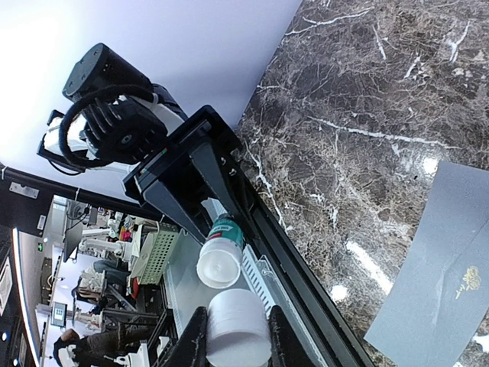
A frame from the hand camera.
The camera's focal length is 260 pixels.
Operator: For my lab report, what is the width of the white cap at pixel (221, 258), in inches?
Robot: 0.8 inches
Operator: how far away is the white cap at pixel (221, 258) from the camera in this shot
Give it in inches.
Robot: 4.9 inches
